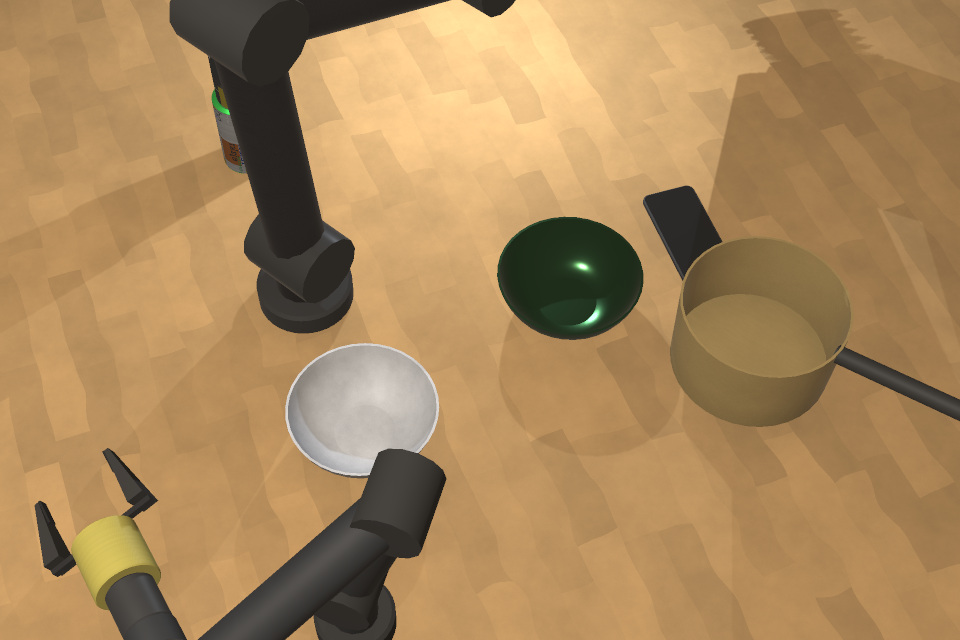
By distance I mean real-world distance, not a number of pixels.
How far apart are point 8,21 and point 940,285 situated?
135.5 centimetres

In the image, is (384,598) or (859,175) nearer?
(384,598)

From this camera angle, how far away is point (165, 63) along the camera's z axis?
1940mm

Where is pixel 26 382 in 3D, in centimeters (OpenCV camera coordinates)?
(-54.5, 7.5, 163.7)

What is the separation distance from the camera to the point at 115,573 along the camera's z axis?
1.262 metres

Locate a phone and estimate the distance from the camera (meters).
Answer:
(681, 225), 1.777 meters

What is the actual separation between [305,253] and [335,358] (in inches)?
5.07

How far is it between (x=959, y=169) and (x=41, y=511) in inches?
49.50

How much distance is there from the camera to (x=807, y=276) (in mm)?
1650

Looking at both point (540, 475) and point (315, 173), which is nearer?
point (540, 475)

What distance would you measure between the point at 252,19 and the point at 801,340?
0.805 meters

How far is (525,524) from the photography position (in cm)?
154.1

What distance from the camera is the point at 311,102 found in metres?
1.902

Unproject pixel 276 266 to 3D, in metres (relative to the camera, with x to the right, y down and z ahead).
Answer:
(-0.239, -0.063, 1.603)

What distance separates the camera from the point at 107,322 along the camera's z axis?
1.688m

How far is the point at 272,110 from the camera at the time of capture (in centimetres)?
137.0

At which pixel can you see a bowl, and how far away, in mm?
(360, 407), 1620 mm

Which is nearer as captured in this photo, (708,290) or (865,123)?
(708,290)

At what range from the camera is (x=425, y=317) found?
1.699m
